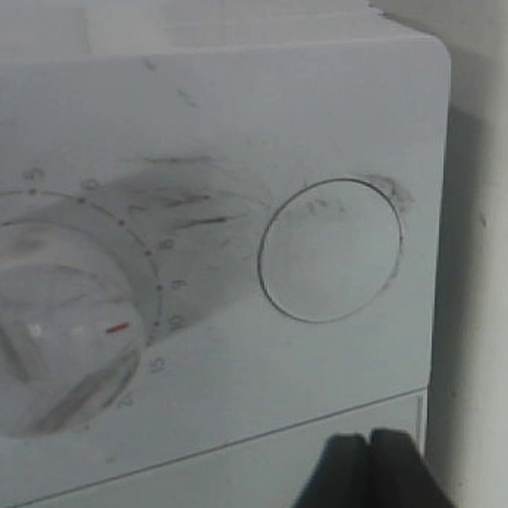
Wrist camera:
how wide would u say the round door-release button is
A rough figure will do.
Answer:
~4 cm
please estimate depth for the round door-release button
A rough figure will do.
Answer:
~17 cm
